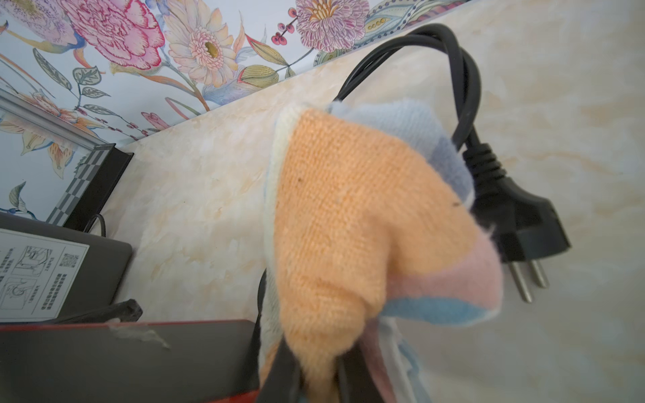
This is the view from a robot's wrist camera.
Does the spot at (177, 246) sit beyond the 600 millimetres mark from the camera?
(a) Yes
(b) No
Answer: (b)
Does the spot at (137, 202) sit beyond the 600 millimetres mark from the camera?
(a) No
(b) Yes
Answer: (a)
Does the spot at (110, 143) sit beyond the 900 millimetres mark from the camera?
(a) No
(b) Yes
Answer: (a)
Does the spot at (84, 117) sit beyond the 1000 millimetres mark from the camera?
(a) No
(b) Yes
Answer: (a)
